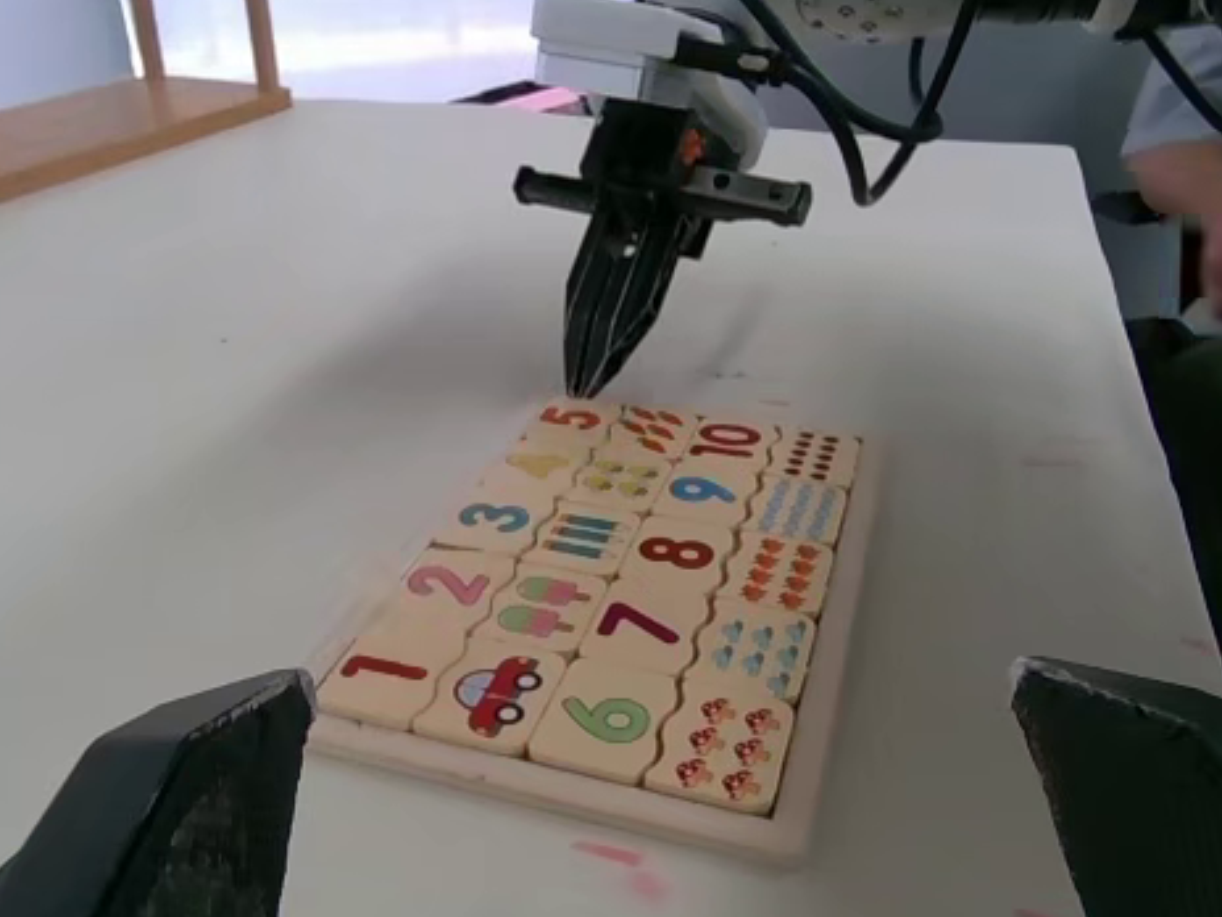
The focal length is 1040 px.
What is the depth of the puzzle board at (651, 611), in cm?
28.5
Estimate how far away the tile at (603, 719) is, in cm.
24.3
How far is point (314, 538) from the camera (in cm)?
30.8
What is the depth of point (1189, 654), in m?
0.267
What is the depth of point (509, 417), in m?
0.374
